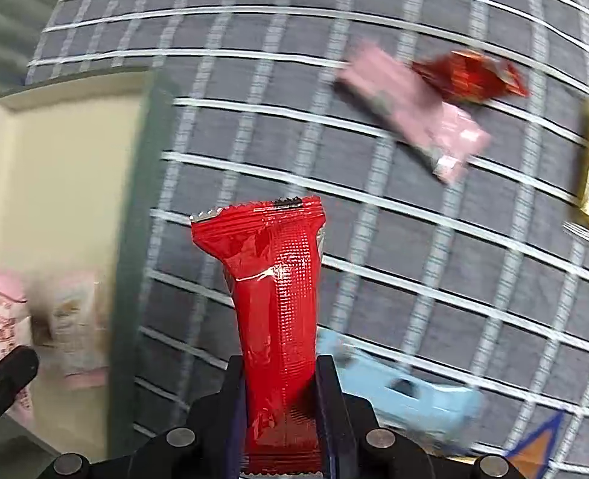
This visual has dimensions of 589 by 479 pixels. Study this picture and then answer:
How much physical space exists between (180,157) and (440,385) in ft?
0.69

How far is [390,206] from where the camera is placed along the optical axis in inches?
7.74

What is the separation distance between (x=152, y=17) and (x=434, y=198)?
251mm

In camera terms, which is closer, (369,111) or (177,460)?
(177,460)

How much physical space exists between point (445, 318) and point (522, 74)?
15.5cm

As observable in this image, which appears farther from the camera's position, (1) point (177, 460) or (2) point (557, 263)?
(2) point (557, 263)

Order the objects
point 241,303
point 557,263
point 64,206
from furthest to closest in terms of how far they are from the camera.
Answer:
point 64,206
point 557,263
point 241,303

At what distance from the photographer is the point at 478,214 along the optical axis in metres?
0.18

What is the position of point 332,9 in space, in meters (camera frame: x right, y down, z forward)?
(0.026, -0.151, 0.210)

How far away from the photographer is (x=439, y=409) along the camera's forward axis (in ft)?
0.60

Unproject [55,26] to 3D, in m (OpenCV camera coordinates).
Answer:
(-0.236, -0.222, 0.273)

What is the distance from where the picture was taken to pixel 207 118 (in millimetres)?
226

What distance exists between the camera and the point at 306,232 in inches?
3.94

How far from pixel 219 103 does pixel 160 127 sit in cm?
4.2

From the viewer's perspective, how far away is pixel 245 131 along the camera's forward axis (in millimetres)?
219

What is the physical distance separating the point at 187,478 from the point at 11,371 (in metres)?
0.13

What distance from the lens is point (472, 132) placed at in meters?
0.18

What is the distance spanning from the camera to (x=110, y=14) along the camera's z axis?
257 mm

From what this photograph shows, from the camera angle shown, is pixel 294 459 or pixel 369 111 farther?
pixel 369 111

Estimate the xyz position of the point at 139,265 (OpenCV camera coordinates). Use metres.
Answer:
(-0.101, 0.016, 0.227)

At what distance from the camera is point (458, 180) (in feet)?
0.62

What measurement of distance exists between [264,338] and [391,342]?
116mm

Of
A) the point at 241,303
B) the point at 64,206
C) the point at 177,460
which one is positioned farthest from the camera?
the point at 64,206
